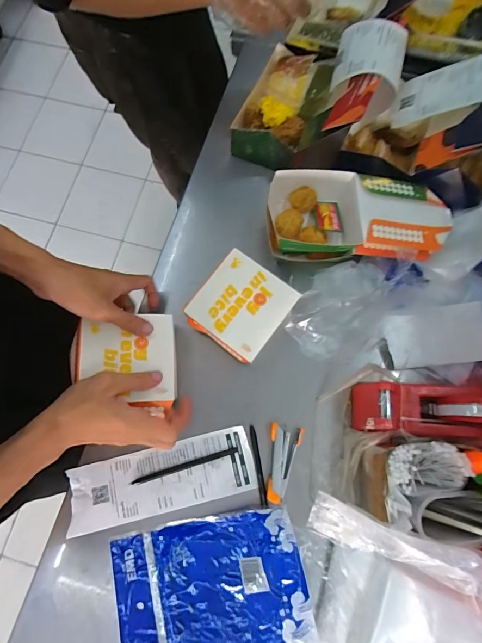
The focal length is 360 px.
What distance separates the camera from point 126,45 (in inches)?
26.91

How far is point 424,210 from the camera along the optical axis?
49.4 cm

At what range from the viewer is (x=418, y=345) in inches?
18.50

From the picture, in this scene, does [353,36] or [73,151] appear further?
[73,151]

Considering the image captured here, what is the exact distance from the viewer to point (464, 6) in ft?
1.870

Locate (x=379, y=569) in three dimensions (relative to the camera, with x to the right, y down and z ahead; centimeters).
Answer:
(15.0, 26.9, 38.6)

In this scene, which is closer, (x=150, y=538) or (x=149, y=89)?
(x=150, y=538)

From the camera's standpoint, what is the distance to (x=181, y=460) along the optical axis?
1.484 ft

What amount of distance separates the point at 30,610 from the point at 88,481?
15.2 cm

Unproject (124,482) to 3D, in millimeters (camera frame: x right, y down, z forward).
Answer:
(-146, 203, 447)

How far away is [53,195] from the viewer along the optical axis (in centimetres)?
159.9

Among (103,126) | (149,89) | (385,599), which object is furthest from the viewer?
(103,126)

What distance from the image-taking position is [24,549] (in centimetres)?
122.1

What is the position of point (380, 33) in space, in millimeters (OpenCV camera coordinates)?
(166, -343, 424)

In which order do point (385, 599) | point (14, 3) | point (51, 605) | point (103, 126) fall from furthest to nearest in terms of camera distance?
point (14, 3), point (103, 126), point (51, 605), point (385, 599)

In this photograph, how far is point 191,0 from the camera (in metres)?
0.490

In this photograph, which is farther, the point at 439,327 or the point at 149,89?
the point at 149,89

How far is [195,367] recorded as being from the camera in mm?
491

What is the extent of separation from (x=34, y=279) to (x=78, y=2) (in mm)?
461

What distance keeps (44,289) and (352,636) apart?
49.2 centimetres

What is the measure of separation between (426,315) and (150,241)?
129.4cm

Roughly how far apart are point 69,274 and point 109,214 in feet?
4.350

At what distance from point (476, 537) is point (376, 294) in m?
0.283
